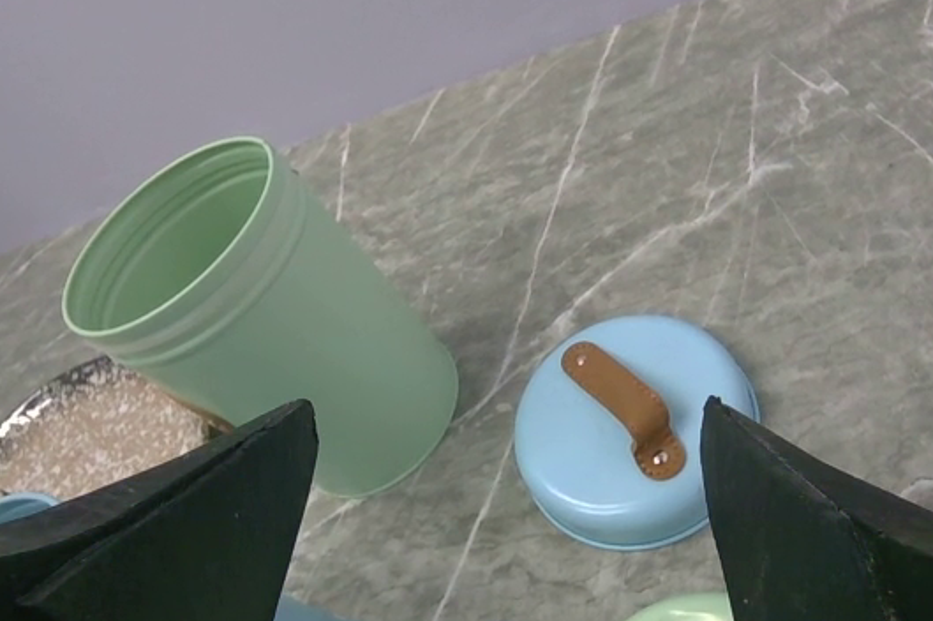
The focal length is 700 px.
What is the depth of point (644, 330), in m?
0.319
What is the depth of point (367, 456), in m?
0.337
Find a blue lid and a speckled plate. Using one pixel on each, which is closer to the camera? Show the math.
Blue lid: at (579, 470), depth ≈ 29.3 cm
Speckled plate: at (97, 426), depth ≈ 47.9 cm
Depths: 29.3 < 47.9
Answer: blue lid
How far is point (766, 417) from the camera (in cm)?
29.9
